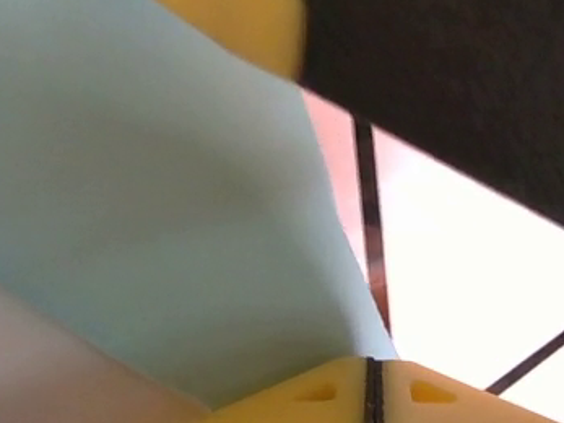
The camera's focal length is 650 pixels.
distance from camera to the spot at pixel [540, 241], in inches? Just the number.
5.0
Pick the farther one: the spot at pixel [30, 174] or the spot at pixel [545, 319].
spot at pixel [545, 319]
Which is nearer in depth, the spot at pixel [368, 275] or the spot at pixel [112, 238]?
spot at pixel [112, 238]
How far are the spot at pixel [30, 174] and the spot at pixel [368, 275] from each other, in inches? Just the number.
2.0
How much distance lies between the spot at pixel [545, 319] and the spot at pixel [470, 389], point to point, in inches? Just the number.
2.5
How far back from the lens is the spot at pixel [470, 389], in inches? Just the number.
3.1
What's the distance to the spot at pixel [306, 111] from the camera position, in inches? Just the number.
3.5
how far away is the spot at pixel [540, 241] from the spot at pixel [112, 238]
Answer in inches. Just the number.
3.5
